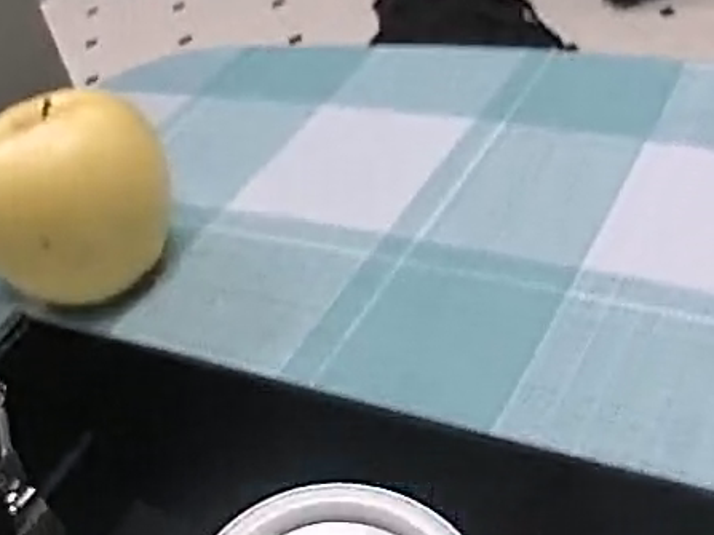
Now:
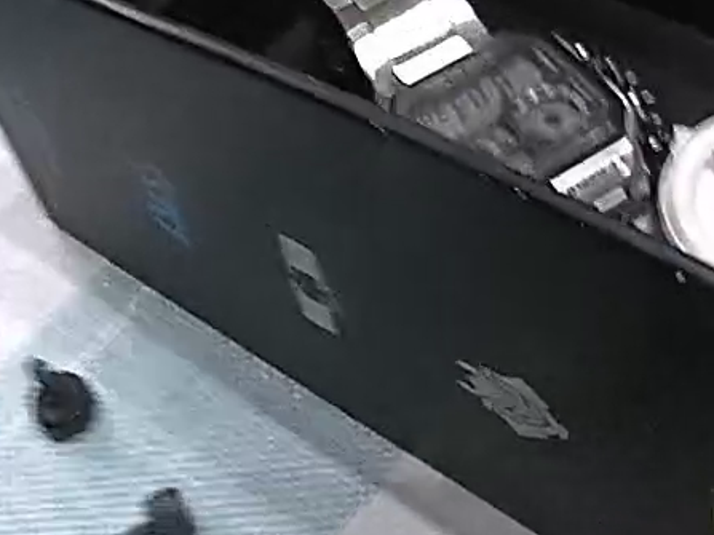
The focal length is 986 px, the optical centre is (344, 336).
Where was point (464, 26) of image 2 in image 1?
out of view
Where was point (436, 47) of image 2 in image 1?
out of view
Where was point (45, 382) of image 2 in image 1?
out of view
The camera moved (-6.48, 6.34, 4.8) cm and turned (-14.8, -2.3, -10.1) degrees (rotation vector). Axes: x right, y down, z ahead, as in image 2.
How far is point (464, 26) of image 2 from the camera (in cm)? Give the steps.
In image 1: out of view, so can't triangulate
Depth by eye ~ 17.0 cm
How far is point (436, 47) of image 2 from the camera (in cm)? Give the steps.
In image 1: out of view, so can't triangulate
Depth by eye ~ 16.9 cm
